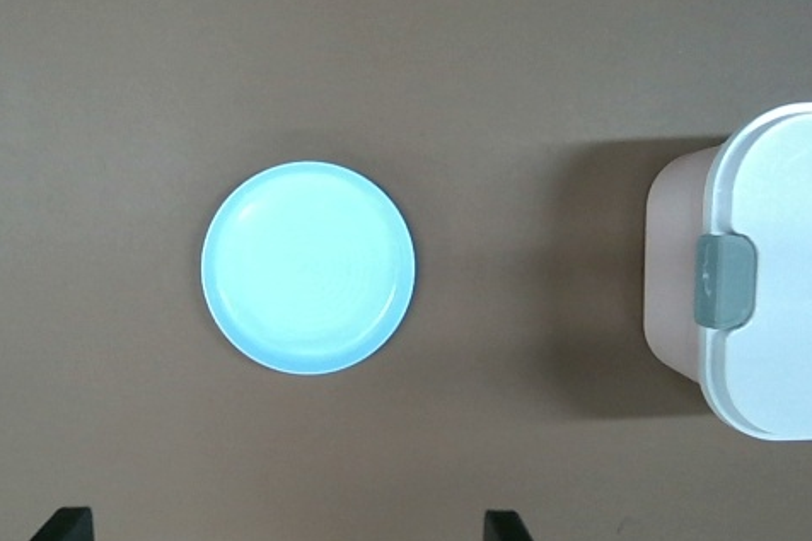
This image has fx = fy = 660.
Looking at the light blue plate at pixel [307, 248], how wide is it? 0.186 m
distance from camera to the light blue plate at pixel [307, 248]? 0.580 m
